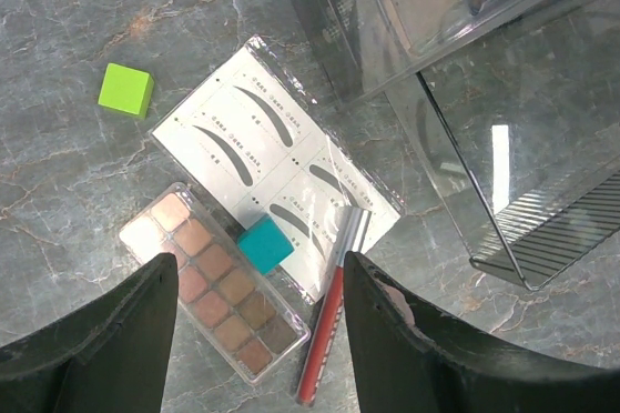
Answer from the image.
Working up from the photo's lower edge, would the green cube seen at [128, 82] be met sooner than the teal cube seen at [265, 245]?
No
If the image were flipped left-to-right, on which side of the red pencil seen at [356, 215] would the green cube seen at [128, 82] be, right or left?
Right
In a coordinate system for this image where y increases upward, would the green cube seen at [128, 82] get a lower y value than the teal cube seen at [265, 245]?
No
If the camera had to face away from the green cube seen at [128, 82], which way would it rotate, left or right?
Right
